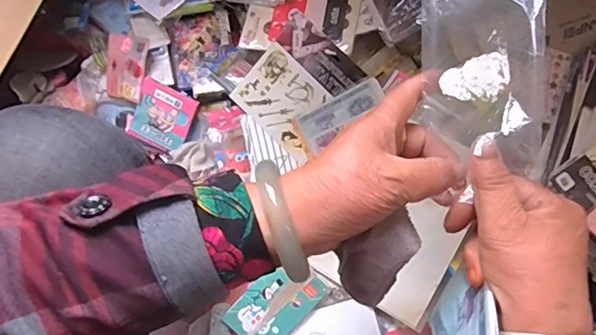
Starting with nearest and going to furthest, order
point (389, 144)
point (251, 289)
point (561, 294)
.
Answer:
point (561, 294) → point (389, 144) → point (251, 289)

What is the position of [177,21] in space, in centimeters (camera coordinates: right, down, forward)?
(-19.5, -23.7, 78.4)

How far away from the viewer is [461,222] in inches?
11.16

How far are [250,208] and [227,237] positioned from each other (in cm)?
2.0

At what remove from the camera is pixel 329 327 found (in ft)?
2.409

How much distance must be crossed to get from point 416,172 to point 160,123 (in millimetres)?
577

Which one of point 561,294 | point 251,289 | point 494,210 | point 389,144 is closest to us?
point 561,294

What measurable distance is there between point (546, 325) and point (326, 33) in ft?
1.826

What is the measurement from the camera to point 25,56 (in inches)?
32.68

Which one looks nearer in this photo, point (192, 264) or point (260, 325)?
point (192, 264)

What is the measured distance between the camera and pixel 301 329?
0.734 meters

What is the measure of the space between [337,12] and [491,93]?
1.588 ft

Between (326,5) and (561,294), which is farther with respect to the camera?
(326,5)

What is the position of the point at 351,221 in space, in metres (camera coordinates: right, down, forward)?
(0.030, 0.030, 0.264)

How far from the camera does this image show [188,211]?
0.262 metres

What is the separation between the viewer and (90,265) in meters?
0.253

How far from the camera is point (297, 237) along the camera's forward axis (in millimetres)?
267

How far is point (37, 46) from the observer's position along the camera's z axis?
84.3 cm

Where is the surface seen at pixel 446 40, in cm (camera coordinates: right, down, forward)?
(9.4, -8.1, 30.0)

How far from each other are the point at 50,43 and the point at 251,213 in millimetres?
741

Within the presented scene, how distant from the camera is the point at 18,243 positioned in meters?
0.257

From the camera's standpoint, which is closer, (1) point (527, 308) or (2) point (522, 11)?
(1) point (527, 308)

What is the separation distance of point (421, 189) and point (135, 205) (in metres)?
0.156
